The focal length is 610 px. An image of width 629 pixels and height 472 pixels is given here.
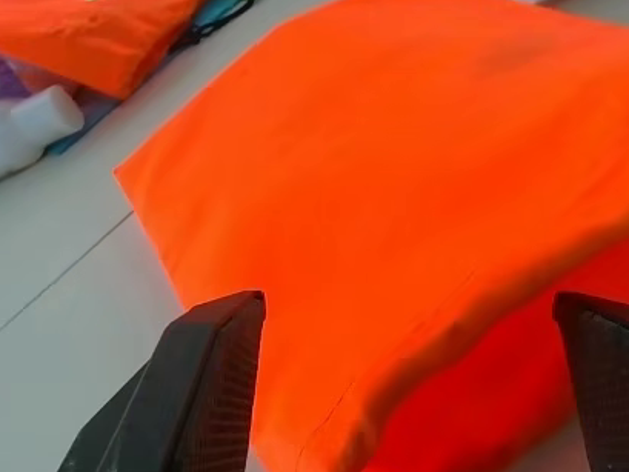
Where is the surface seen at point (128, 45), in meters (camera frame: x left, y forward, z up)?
(0.105, 0.357, 0.108)

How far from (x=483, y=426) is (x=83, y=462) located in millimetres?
70

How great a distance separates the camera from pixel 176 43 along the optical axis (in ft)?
1.262

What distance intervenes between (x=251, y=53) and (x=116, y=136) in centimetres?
12.5

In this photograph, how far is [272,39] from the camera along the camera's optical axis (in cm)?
23.4

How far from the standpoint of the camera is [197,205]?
199mm

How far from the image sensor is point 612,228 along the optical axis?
87mm

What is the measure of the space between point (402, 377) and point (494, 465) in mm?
34

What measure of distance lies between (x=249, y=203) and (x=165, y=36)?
23.8cm

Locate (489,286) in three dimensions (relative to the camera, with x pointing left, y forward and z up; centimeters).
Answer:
(-2.5, 8.6, -0.7)

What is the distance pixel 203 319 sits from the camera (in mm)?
84

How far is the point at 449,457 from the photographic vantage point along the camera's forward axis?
10.4 centimetres

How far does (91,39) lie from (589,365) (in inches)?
13.26

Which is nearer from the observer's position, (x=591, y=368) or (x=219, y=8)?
(x=591, y=368)

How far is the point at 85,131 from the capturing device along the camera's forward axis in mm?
356

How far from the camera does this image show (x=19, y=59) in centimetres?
34.3

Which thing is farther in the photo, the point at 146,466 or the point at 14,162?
the point at 14,162

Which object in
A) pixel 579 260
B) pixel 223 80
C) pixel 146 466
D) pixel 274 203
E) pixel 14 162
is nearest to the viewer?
pixel 146 466

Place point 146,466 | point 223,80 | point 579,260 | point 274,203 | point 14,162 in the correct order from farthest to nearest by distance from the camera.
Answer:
point 14,162
point 223,80
point 274,203
point 579,260
point 146,466

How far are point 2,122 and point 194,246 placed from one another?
219 millimetres

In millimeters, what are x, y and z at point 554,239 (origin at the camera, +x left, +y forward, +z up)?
(-35, 88, 0)

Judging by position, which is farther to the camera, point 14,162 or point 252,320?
point 14,162

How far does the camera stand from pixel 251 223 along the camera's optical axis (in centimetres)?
16.9
